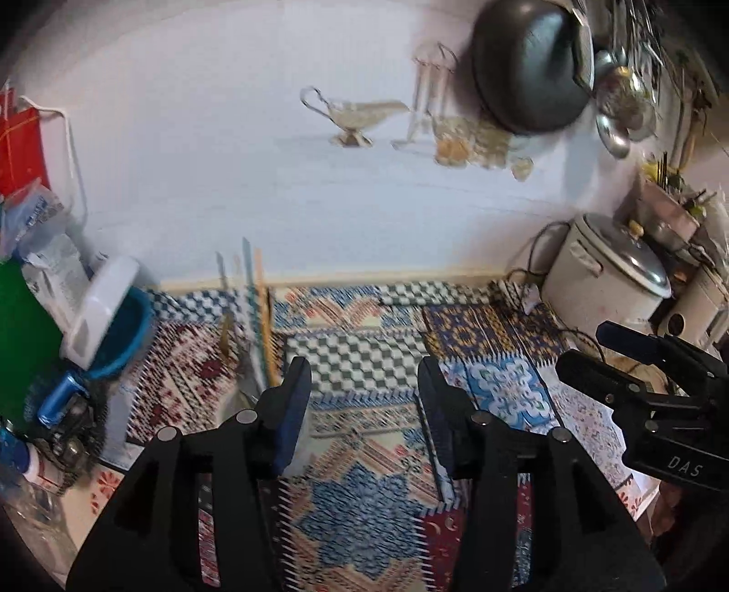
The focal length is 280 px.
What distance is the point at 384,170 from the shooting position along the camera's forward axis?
1.161 feet

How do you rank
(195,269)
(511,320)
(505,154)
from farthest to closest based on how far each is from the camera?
1. (511,320)
2. (195,269)
3. (505,154)

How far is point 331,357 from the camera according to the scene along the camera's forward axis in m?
0.385

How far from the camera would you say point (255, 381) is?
9.45 inches

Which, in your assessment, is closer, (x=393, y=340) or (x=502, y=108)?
(x=502, y=108)

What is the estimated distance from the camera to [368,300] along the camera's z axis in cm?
44.4

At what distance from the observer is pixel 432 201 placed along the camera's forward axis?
0.399 metres

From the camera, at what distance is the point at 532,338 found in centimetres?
44.8

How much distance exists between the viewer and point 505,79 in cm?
22.5

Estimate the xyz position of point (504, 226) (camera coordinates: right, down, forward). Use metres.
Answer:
(0.252, -0.122, 0.452)

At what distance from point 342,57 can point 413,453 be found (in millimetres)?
476

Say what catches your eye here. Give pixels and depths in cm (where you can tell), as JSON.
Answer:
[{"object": "rice cooker", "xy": [606, 278]}, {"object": "white lid", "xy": [101, 306]}, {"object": "white cup", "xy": [237, 401], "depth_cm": 23.1}, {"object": "green container", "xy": [23, 337]}, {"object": "dark pan", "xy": [529, 68]}, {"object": "patterned cloth", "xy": [365, 355], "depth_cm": 39.1}]

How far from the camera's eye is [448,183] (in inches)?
15.05

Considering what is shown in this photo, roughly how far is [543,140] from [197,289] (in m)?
0.627

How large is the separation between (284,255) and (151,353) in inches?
10.68

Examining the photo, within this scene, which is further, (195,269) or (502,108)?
(195,269)

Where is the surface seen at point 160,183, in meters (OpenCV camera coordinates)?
(-0.284, -0.153, 0.289)

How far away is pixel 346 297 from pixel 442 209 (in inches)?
8.01
